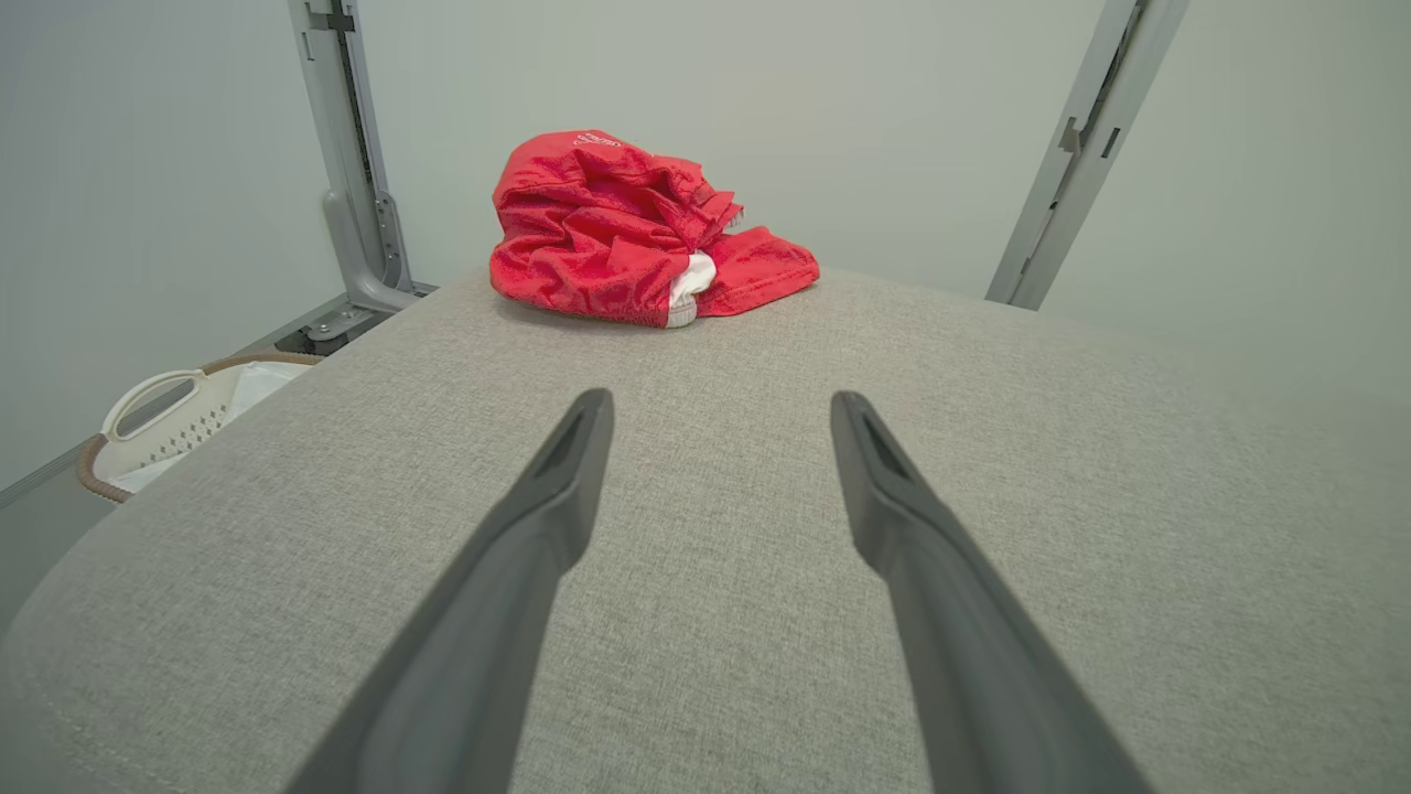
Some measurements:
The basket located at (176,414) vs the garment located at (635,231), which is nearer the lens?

garment

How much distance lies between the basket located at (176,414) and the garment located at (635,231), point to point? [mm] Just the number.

630

